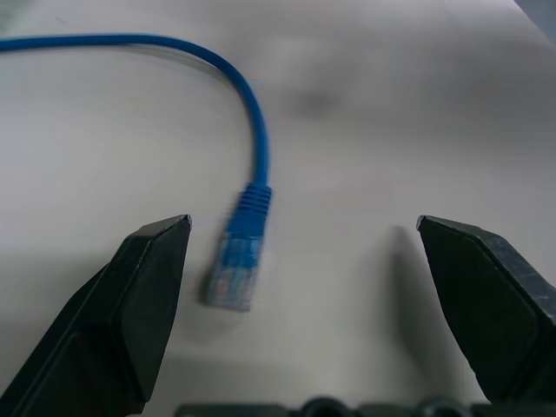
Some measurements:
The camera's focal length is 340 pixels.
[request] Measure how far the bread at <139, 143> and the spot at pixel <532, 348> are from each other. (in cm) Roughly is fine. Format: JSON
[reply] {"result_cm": null}
